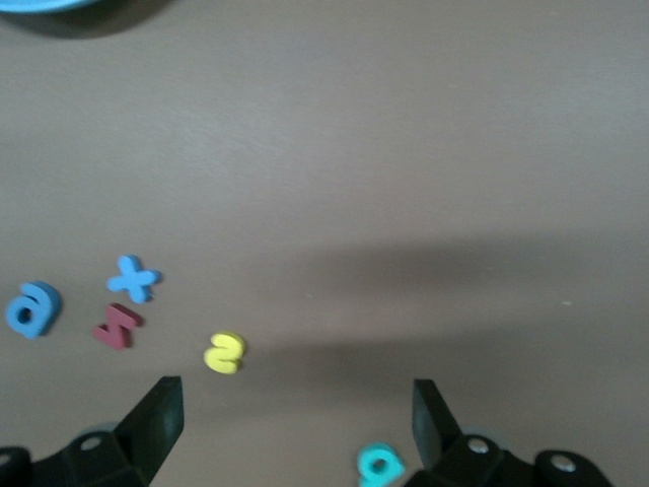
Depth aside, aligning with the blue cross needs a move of 4.2 inches left and 1.1 inches up.
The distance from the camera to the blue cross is 9.5 inches.
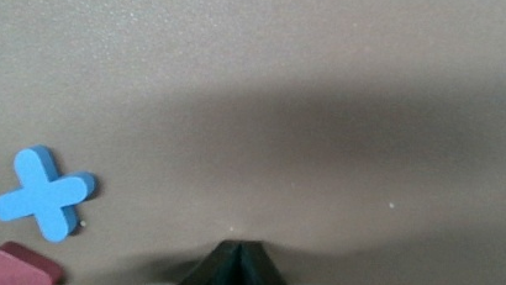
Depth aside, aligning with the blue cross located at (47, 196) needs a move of 2.3 inches left and 1.2 inches up.
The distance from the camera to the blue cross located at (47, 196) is 5.8 inches.
